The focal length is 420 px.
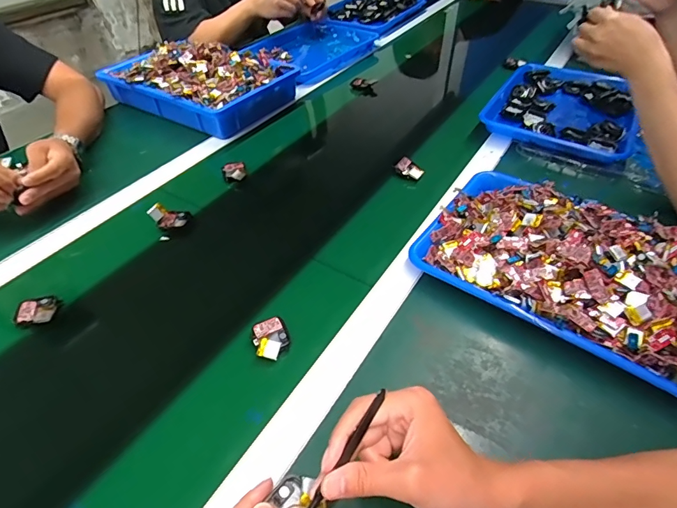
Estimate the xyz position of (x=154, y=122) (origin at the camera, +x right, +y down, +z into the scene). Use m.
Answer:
(-0.365, -0.259, 0.834)

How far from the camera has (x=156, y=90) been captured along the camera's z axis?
31.31 inches

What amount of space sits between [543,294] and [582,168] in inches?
13.98

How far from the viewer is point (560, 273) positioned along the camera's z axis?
1.510ft

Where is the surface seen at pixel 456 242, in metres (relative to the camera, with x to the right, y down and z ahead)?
(0.146, -0.015, 0.521)

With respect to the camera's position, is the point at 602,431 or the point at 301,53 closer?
the point at 602,431

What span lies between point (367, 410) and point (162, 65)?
32.34 inches

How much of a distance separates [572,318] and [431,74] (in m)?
1.472

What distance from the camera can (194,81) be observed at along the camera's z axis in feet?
2.705

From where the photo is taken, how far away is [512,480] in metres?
0.302

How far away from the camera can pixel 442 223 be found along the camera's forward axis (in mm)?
555

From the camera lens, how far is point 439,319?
493mm

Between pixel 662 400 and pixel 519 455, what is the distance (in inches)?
6.00

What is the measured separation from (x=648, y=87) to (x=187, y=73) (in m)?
0.774

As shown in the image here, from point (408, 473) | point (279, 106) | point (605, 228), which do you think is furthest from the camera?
point (279, 106)

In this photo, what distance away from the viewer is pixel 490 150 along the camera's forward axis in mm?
736

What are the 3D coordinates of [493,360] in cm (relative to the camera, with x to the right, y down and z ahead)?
(16.4, 11.3, 44.6)

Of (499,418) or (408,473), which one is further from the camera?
(499,418)

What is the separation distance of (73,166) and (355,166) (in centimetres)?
170.5

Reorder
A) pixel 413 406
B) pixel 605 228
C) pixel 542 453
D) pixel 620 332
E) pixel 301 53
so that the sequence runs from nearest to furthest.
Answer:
1. pixel 413 406
2. pixel 542 453
3. pixel 620 332
4. pixel 605 228
5. pixel 301 53

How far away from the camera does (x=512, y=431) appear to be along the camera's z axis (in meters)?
0.394

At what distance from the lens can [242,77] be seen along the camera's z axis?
805 millimetres
